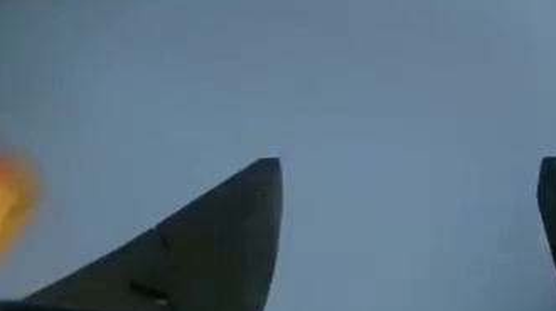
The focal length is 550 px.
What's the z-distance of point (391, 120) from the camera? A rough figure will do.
25 centimeters
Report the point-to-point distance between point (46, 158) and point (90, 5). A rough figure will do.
7 centimeters
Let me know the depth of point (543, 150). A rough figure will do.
25 centimeters
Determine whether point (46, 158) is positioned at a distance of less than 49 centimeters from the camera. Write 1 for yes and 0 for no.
1
